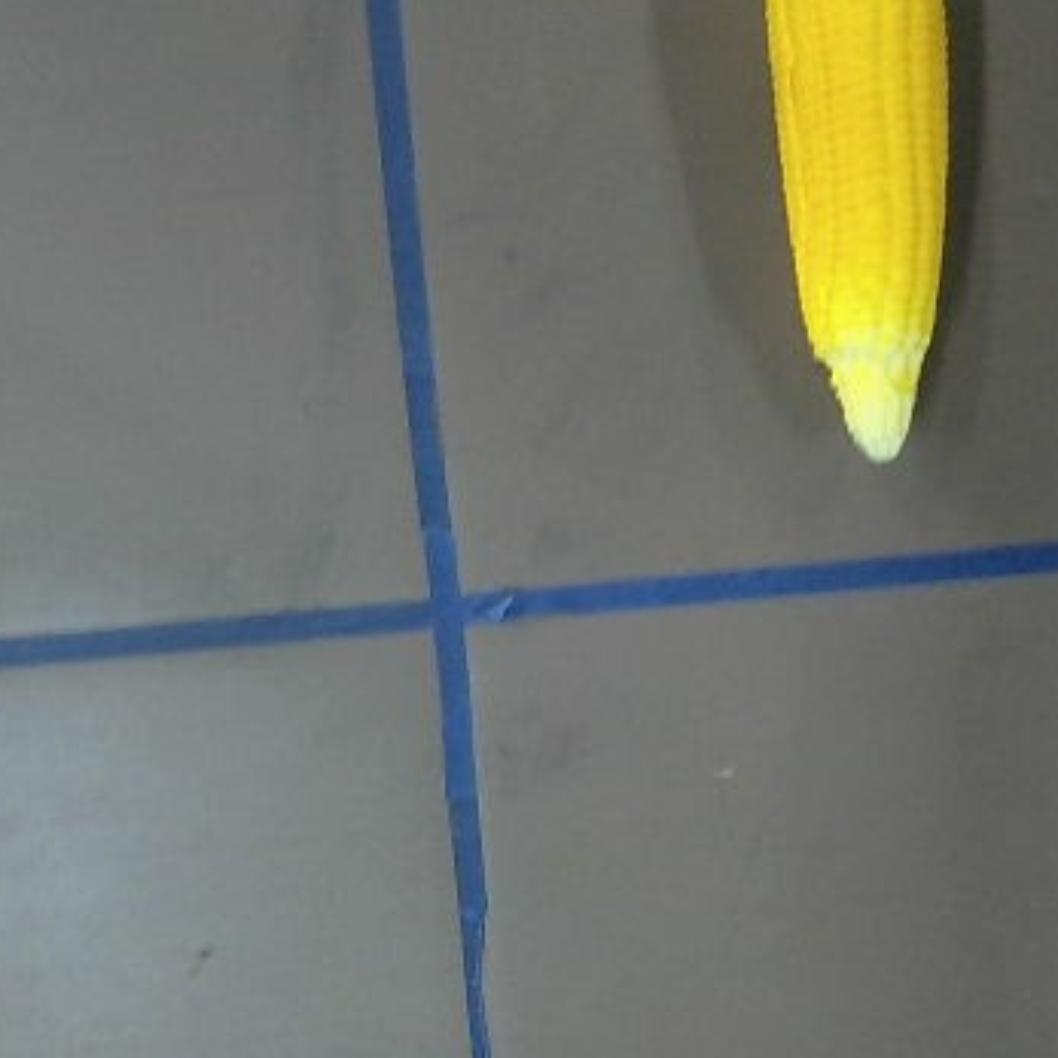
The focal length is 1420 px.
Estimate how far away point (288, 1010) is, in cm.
48.9
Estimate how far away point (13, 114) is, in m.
0.423
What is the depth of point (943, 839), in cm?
47.7
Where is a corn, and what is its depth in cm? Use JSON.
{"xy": [858, 32], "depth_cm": 38.2}
